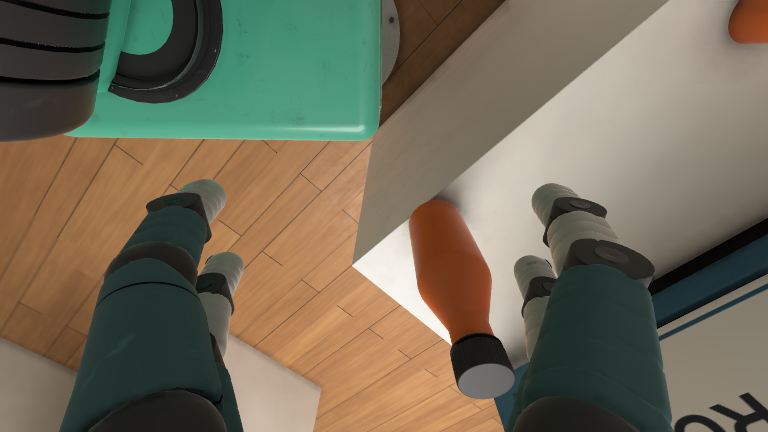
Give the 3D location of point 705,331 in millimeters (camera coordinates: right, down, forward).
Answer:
(389, 140, 355)

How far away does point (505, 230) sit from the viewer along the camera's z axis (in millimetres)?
392

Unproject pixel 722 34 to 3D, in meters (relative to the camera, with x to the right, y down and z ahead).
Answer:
(0.336, -0.180, 0.291)

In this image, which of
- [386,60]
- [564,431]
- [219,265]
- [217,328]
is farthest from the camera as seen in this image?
[386,60]

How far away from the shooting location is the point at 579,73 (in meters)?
0.309

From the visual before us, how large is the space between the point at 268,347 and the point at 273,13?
203.5 cm

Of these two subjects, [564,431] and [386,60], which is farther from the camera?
[386,60]

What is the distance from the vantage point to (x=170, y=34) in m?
0.217

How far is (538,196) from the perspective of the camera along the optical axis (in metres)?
0.122

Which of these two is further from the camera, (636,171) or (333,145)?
(333,145)

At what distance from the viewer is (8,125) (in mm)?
127

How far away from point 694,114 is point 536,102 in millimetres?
170

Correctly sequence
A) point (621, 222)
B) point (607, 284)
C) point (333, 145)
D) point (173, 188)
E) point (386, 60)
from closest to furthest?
point (607, 284) → point (621, 222) → point (386, 60) → point (333, 145) → point (173, 188)

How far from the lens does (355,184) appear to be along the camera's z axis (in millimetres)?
1373

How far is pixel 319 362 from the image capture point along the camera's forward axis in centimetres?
193.2

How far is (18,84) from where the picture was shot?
0.401 ft

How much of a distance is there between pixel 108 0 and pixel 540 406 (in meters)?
0.227

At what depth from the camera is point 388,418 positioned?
221.4 centimetres

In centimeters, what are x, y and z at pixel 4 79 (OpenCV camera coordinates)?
(-15.4, -5.5, 11.9)

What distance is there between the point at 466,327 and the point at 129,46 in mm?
326

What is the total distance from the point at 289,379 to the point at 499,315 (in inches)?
74.27

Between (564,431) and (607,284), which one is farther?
(607,284)

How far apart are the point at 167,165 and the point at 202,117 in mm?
1379
